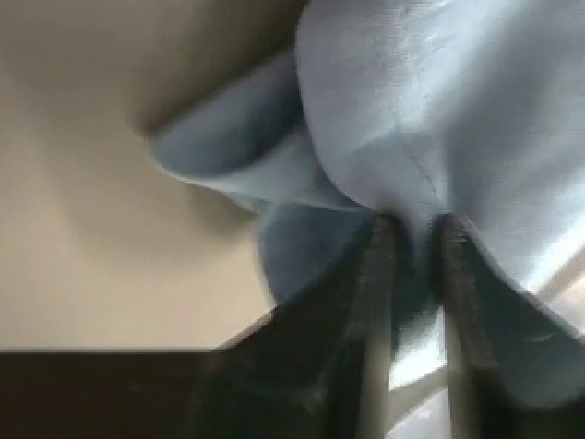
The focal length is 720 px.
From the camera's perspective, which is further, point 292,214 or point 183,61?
point 292,214

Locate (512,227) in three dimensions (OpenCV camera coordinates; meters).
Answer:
(0.046, 0.002, 0.149)

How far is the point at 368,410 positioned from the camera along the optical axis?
8.9 centimetres

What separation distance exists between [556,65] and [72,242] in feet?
0.364

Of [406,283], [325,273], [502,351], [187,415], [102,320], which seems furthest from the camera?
[102,320]

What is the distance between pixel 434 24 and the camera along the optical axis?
0.131m

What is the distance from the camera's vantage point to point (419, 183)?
143 mm

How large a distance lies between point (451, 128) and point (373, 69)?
2.3 cm

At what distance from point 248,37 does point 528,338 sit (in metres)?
0.091

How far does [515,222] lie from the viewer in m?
0.149

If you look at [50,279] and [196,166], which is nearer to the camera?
[196,166]

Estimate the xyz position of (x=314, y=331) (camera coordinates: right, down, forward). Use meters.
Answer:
(0.003, 0.013, 0.089)

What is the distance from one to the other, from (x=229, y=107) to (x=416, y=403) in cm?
42.9

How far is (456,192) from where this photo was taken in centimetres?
14.8

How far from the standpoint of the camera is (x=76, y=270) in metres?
0.176

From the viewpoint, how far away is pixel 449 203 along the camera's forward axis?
147 millimetres

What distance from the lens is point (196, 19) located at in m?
0.136

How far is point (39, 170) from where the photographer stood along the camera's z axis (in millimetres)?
144

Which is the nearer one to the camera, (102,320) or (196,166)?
(196,166)

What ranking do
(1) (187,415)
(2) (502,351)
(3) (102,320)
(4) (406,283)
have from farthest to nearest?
(3) (102,320) → (4) (406,283) → (2) (502,351) → (1) (187,415)

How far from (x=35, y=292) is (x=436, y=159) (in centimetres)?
9.4

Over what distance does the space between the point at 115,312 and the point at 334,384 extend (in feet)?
0.467

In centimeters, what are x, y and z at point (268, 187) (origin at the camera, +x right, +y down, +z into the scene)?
(-0.5, -0.7, 15.7)
